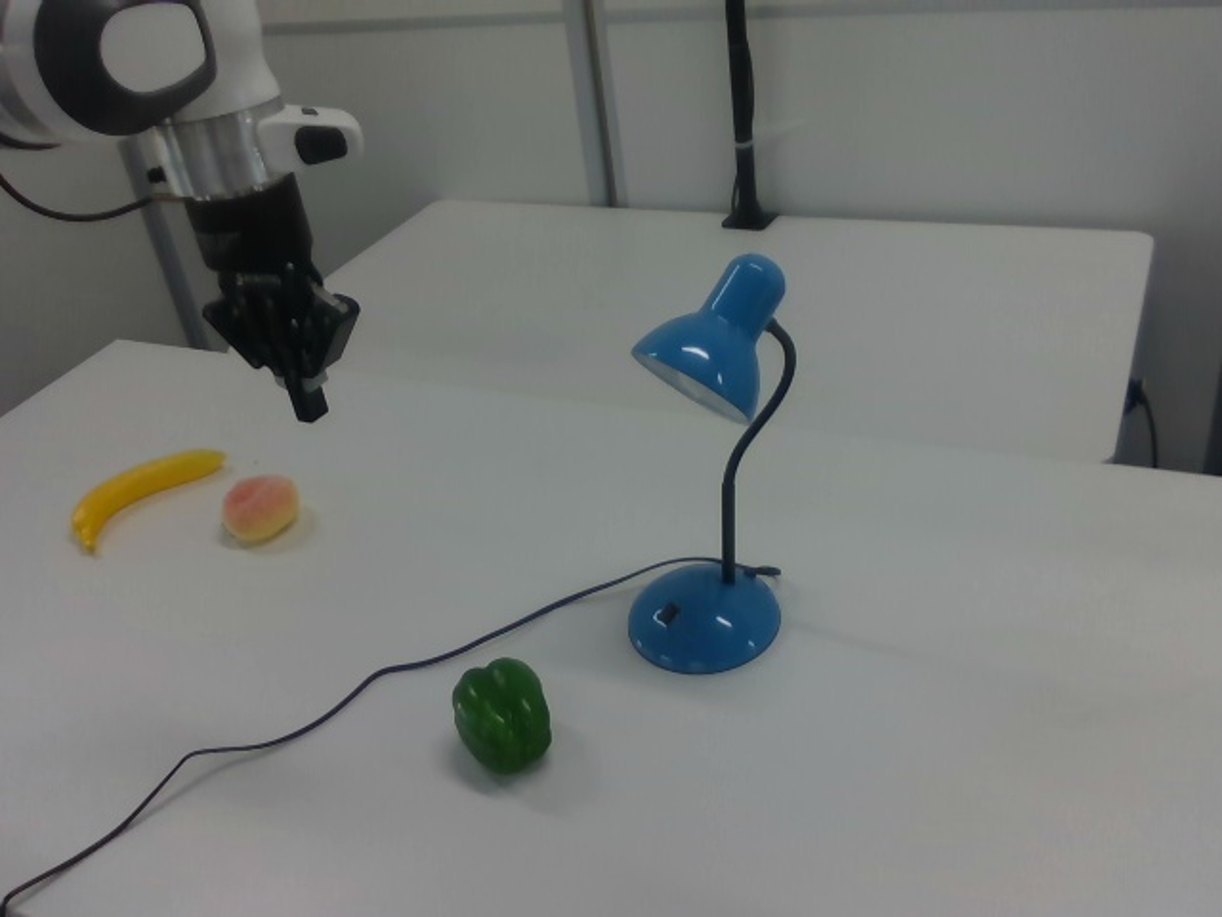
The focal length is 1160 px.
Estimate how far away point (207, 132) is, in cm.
72.5
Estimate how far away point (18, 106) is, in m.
0.645
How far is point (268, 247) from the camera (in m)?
0.772
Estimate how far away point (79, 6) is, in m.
0.621
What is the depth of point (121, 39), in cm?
63.5
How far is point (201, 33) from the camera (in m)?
0.679
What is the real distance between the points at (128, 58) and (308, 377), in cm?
26.2
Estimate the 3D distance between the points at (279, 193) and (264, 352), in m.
0.125
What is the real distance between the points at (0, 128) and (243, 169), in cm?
13.7
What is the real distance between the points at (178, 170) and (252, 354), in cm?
15.1
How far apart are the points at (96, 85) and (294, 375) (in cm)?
25.6
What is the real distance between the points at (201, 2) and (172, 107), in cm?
6.8
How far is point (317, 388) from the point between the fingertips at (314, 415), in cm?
2.9
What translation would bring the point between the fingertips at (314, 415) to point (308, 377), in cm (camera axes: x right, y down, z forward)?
0.3, -2.7, -2.9
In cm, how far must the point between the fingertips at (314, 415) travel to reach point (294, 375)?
4.3
